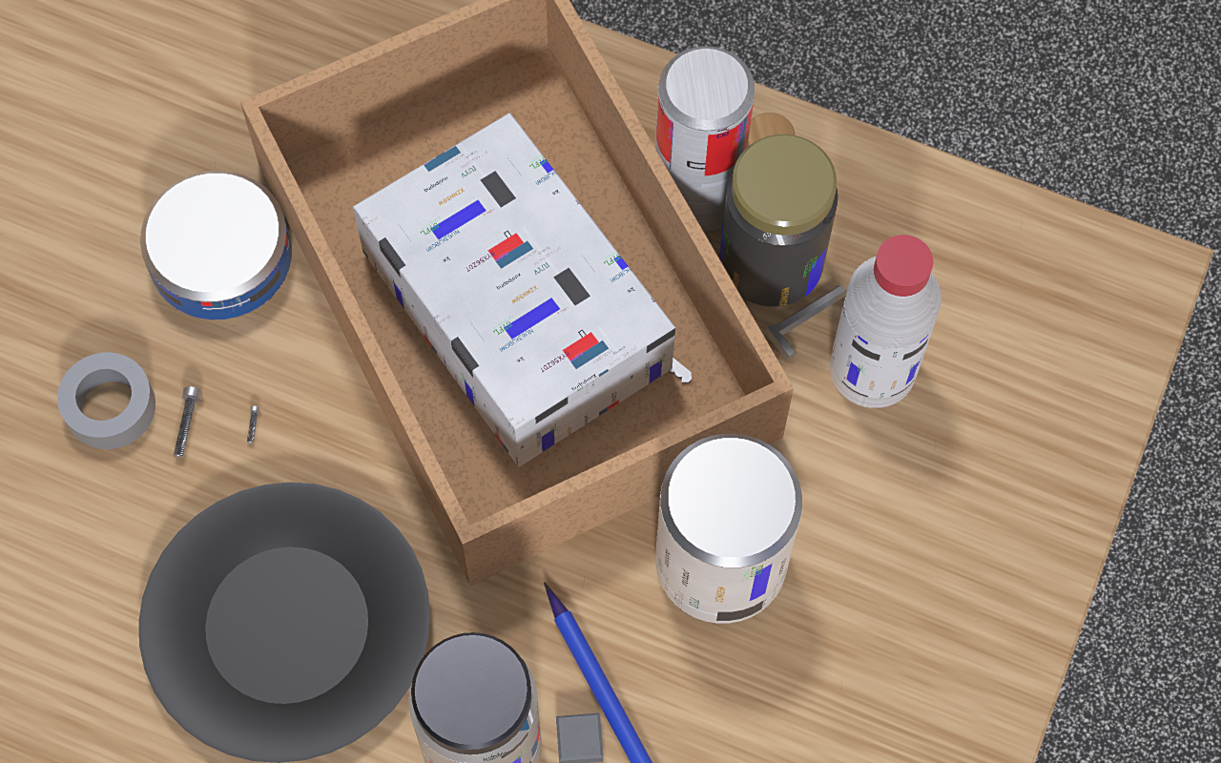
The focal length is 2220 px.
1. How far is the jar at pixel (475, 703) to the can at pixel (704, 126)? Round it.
1 ft
